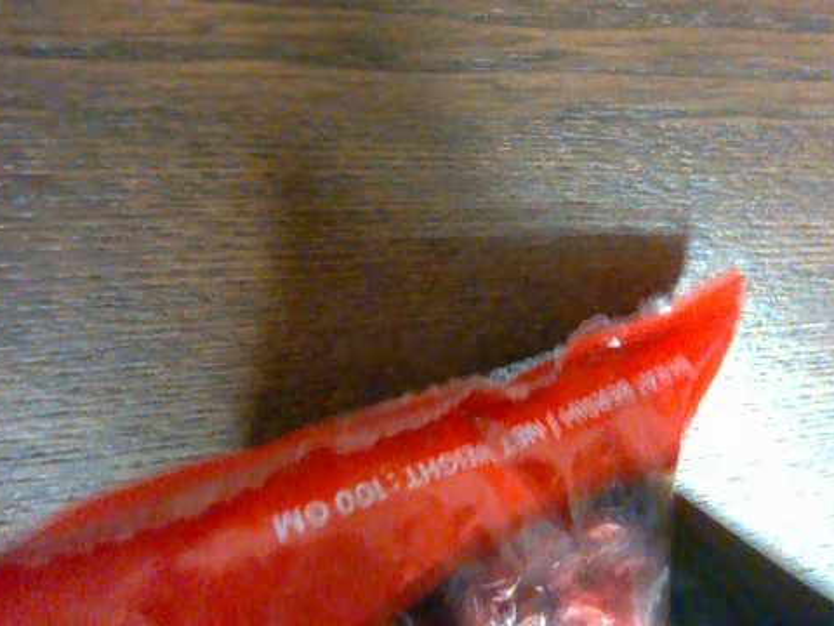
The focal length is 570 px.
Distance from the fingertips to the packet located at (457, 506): 2.5 cm.
